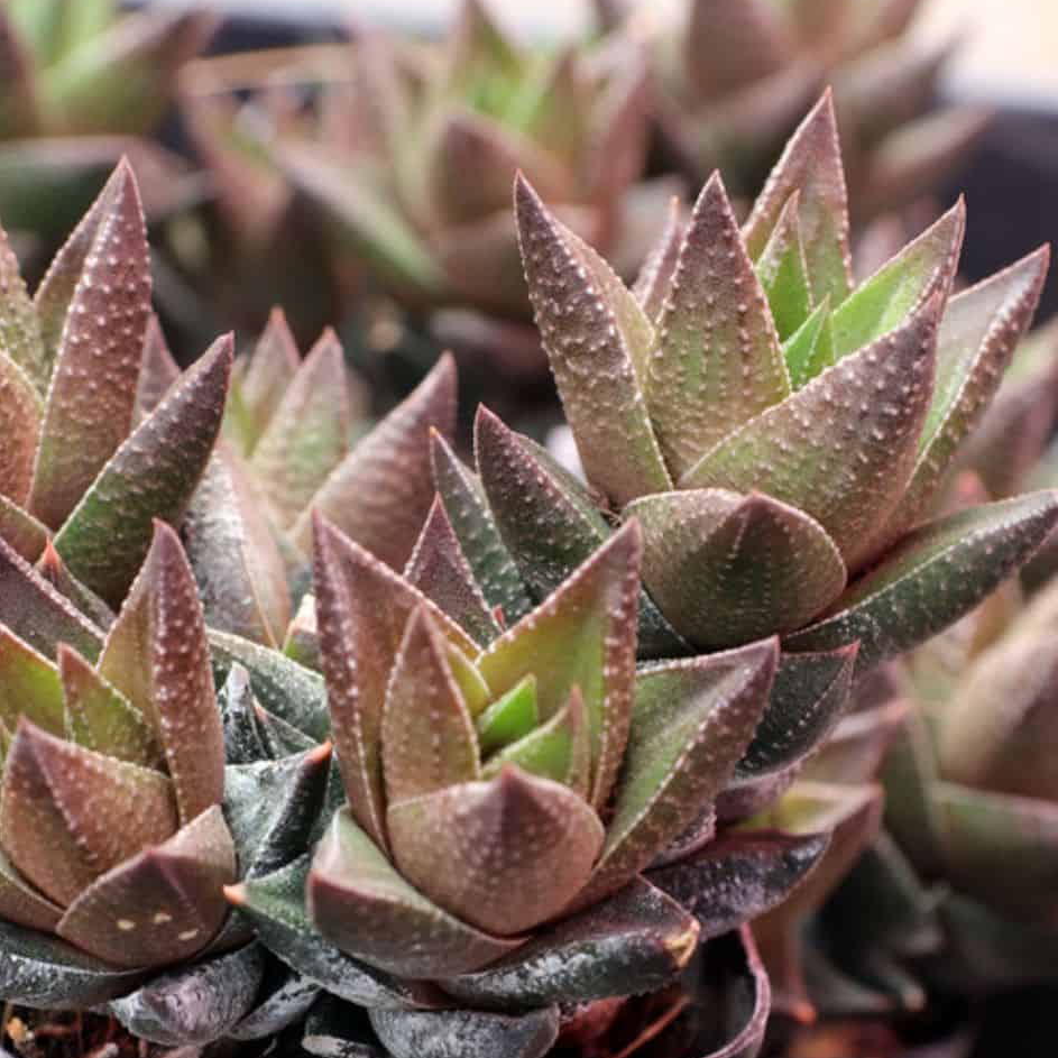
**Is it the rosette of leaves at x=512, y=810 or the purple-tinged leaf at x=91, y=347 that's closer to the camera?
a: the rosette of leaves
b: the purple-tinged leaf**
a

**Distance of the surface at x=359, y=893 from the lens?
a: 8.4 inches
b: 5.0 inches**
a

**Quick check: how far is the rosette of leaves at x=512, y=810 from the purple-tinged leaf at x=91, y=347?
a: 1.1 inches
b: 2.4 inches
c: 5.2 inches
d: 11.2 inches**
b

